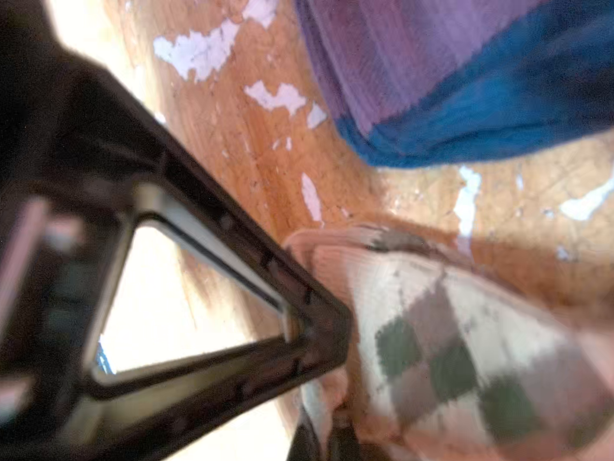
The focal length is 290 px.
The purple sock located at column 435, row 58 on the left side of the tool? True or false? False.
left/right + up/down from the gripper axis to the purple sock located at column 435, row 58 2.6 centimetres to the right, then 9.4 centimetres up.
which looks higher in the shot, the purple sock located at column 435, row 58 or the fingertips The purple sock located at column 435, row 58.
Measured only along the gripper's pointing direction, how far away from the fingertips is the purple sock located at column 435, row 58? About 1.4 centimetres.
